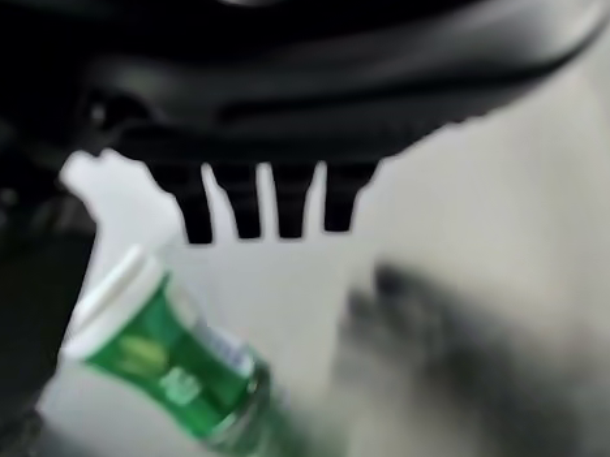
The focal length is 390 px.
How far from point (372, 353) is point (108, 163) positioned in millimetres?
178

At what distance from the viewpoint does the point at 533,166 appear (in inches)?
5.65

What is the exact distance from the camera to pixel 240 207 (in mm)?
118

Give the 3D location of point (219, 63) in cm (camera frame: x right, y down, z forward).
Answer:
(-1.3, -2.6, 6.2)

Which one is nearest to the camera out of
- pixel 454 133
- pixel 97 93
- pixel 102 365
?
pixel 97 93

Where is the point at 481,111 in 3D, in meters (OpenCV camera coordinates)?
(0.032, -0.021, 0.073)

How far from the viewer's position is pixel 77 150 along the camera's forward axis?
0.224 feet

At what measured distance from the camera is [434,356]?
0.127m

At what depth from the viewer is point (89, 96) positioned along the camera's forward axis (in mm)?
60

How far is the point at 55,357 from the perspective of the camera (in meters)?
0.074

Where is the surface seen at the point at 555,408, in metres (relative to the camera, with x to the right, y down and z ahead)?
(0.070, 0.050, 0.111)

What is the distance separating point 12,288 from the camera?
6.1 cm

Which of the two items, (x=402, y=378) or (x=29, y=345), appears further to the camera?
(x=402, y=378)

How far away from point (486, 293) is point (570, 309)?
0.023 meters

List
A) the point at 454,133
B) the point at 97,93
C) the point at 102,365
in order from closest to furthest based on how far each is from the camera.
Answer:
the point at 97,93
the point at 102,365
the point at 454,133

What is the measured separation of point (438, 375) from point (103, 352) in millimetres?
100

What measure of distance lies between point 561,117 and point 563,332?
7.9 centimetres

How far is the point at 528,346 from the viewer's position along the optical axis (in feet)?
0.392

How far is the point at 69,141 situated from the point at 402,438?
4.63 inches

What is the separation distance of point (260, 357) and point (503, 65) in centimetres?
11.0

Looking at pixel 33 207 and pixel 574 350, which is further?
pixel 574 350

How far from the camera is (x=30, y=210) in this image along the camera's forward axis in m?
0.061
